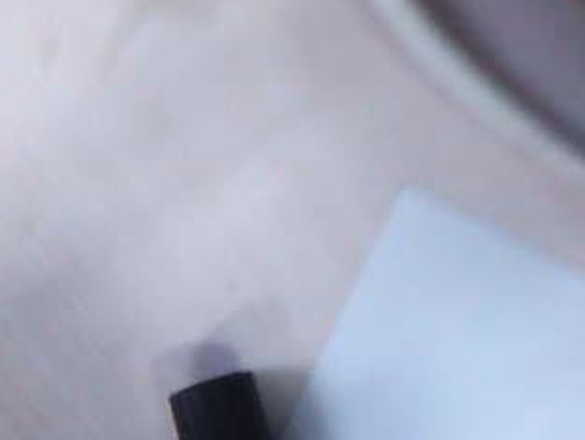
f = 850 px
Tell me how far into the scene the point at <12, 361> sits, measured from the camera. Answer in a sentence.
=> The point at <12, 361> is at a depth of 157 mm.
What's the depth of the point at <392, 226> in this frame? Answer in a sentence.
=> The distance from the camera to the point at <392, 226> is 159 mm.
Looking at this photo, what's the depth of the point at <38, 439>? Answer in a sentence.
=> Looking through the camera, the point at <38, 439> is about 156 mm away.
